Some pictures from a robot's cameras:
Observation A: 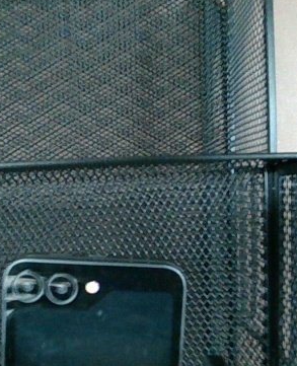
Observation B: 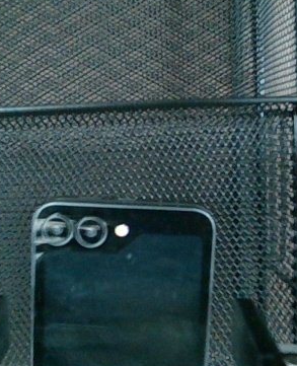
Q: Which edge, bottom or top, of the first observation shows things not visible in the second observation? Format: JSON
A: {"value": "top"}
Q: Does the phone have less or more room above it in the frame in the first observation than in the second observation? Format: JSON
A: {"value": "more"}
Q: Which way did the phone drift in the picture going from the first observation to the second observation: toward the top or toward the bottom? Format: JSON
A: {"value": "toward the top"}
